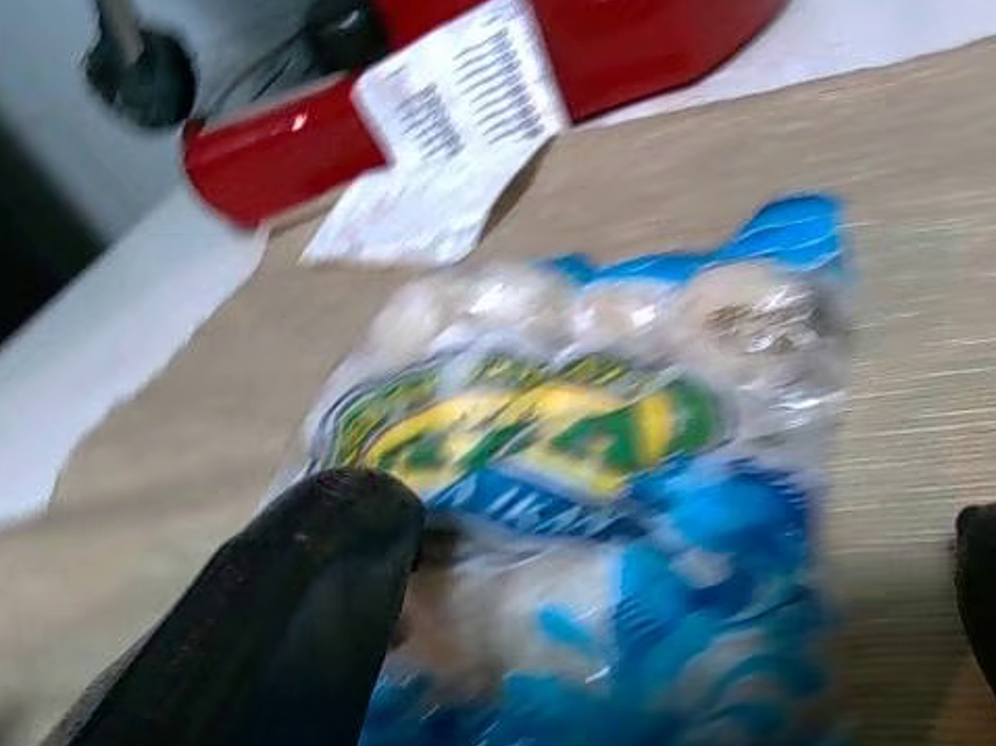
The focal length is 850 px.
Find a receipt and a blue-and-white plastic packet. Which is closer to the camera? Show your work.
Receipt: at (459, 109), depth: about 30.0 cm
Blue-and-white plastic packet: at (611, 432), depth: about 11.9 cm
Depths: 11.9 < 30.0
Answer: blue-and-white plastic packet
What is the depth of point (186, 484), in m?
0.20
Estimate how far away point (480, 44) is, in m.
0.29
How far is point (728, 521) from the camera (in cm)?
10.2
